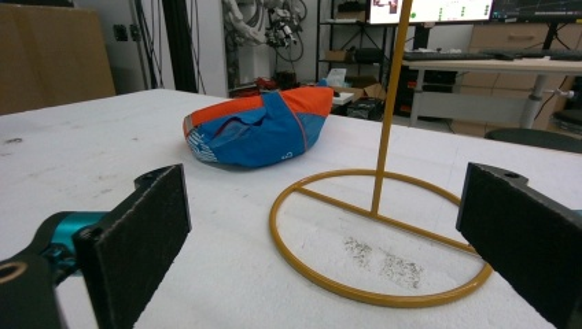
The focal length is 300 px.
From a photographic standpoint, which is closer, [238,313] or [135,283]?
[135,283]

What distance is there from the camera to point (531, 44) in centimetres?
194.9

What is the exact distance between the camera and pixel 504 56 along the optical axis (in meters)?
1.357

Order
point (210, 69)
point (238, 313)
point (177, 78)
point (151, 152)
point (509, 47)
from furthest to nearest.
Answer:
point (210, 69) > point (509, 47) > point (177, 78) > point (151, 152) > point (238, 313)

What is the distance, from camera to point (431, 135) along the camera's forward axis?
1.338 ft

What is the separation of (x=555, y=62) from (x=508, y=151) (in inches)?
50.95

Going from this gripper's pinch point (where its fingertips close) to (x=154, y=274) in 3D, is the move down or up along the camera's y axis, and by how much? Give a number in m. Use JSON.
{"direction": "down", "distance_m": 0.021}

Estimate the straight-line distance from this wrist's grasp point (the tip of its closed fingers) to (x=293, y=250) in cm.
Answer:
10.1

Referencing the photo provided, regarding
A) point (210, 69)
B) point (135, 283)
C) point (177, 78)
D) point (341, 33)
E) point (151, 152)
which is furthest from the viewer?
point (341, 33)

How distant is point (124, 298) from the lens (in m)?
0.061

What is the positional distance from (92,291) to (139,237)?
1.4 cm

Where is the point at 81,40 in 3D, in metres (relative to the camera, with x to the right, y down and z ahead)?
(-1.174, -0.693, 1.658)

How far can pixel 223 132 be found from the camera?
0.986 feet

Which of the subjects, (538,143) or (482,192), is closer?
(482,192)

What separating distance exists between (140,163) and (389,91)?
0.267 metres

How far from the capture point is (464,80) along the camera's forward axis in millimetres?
2268

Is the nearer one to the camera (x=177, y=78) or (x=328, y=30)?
(x=177, y=78)

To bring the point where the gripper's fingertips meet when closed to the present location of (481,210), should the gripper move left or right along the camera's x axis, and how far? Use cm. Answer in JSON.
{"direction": "right", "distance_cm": 4.3}

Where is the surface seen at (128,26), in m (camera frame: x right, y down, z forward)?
(-1.088, -0.918, 1.979)

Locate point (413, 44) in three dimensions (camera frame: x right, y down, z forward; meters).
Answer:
(0.709, -0.690, 1.715)

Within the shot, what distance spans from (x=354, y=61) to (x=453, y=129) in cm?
116.3

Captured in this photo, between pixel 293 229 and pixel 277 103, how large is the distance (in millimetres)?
147

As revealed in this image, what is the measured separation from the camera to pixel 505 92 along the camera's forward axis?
2091mm

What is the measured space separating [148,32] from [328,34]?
2364 millimetres

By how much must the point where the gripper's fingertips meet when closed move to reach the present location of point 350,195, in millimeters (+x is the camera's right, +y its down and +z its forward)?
(44, 21, 151)

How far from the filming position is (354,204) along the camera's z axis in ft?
0.817

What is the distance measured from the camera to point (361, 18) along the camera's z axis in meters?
2.888
